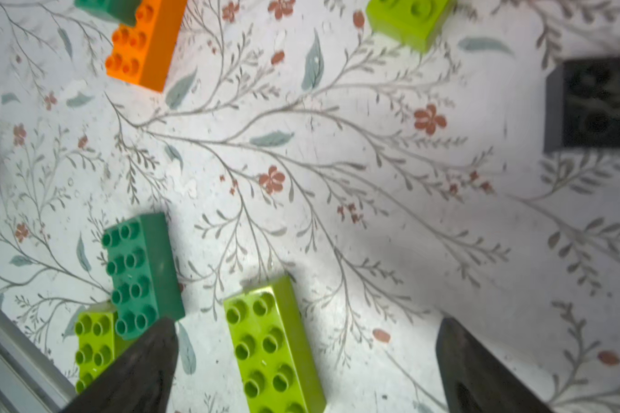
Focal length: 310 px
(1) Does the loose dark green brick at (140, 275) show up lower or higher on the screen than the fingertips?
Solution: In the photo, the loose dark green brick at (140, 275) appears higher than the fingertips.
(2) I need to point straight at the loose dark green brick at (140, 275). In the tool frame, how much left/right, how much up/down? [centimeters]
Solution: Move the gripper 10.1 cm to the left and 4.9 cm down.
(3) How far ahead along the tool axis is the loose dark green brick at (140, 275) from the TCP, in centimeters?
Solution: 7.2 cm ahead.
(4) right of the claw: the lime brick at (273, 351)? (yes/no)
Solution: no
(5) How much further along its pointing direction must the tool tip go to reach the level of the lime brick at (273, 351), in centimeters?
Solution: Around 2.9 cm forward.
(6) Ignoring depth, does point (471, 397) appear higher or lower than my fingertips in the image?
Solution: Point (471, 397) is lower in the image.
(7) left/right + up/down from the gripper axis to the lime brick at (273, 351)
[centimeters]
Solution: Aligning the claw with the lime brick at (273, 351) in the end effector's frame takes 1.7 cm to the left and 5.0 cm down.
